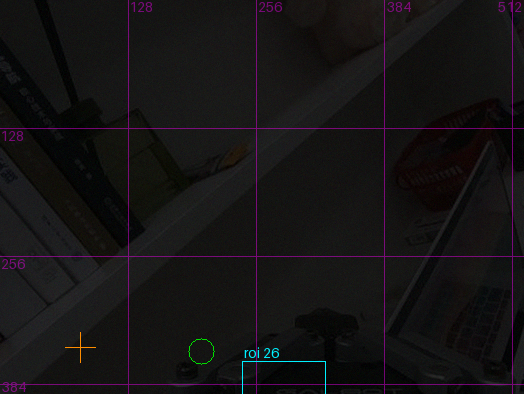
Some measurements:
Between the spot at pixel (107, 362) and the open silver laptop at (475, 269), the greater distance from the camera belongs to the spot at pixel (107, 362).
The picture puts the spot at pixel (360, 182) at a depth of 33.4 inches.
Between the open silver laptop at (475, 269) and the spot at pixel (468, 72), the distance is 25.7 inches.
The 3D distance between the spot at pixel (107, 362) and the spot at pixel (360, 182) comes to 21.0 inches.
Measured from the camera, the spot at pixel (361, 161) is 34.1 inches away.
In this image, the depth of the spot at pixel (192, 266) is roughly 23.4 inches.
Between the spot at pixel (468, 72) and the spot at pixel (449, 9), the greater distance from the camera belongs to the spot at pixel (468, 72).
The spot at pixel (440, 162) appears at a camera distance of 31.3 inches.
